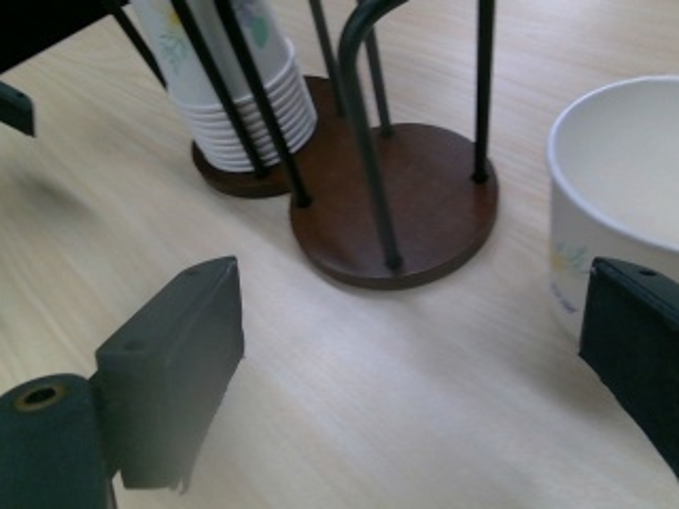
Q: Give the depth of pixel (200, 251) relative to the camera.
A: roughly 25.6 centimeters
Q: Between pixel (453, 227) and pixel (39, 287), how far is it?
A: roughly 23.0 centimeters
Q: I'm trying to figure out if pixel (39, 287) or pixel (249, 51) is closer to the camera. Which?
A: pixel (249, 51)
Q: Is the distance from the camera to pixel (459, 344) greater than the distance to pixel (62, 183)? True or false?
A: false
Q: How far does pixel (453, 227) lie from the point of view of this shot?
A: roughly 21.1 centimeters
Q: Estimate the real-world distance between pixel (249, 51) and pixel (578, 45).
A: roughly 22.6 centimeters
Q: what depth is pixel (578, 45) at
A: roughly 28.9 centimeters
